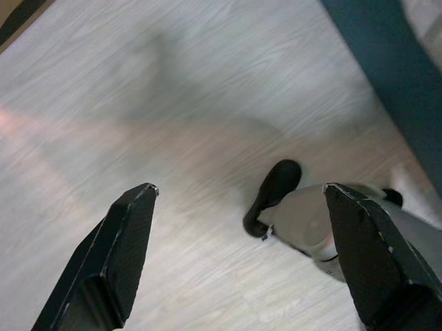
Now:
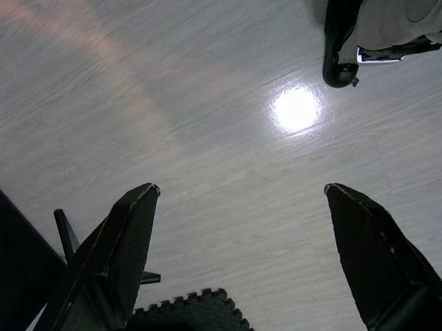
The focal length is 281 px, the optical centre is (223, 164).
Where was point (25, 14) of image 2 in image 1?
out of view
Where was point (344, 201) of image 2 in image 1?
on the gripper
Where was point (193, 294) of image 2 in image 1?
out of view
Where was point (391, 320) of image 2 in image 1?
on the gripper
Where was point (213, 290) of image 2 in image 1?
out of view
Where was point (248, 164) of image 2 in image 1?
hidden
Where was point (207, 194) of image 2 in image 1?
hidden
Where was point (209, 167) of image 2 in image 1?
hidden
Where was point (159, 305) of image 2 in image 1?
out of view
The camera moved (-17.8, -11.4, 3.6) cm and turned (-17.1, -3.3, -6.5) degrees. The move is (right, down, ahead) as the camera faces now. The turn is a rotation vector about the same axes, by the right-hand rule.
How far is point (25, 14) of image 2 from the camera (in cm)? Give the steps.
Same point in image 1: out of view, so can't triangulate
Estimated depth ~ 55.1 cm
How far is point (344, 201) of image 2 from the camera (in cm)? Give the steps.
Same point in image 1: it moves with the camera, so can't triangulate
Estimated depth ~ 9.6 cm
